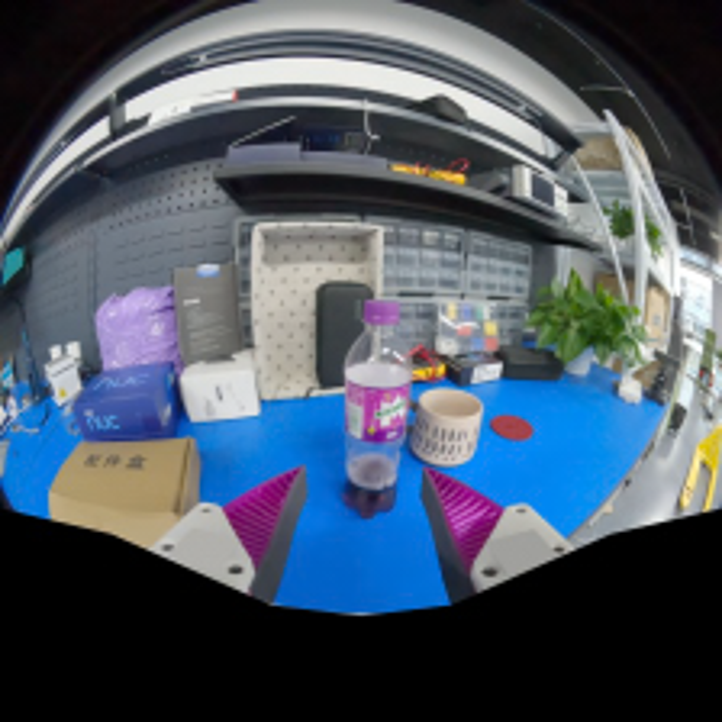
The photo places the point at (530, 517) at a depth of 3 inches.
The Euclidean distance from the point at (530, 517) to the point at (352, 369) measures 7 inches.
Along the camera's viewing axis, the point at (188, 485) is 10 inches out.
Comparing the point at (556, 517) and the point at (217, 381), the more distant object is the point at (217, 381).
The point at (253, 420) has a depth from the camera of 19 inches.
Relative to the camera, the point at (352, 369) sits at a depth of 10 inches.
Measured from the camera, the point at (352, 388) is 10 inches away.
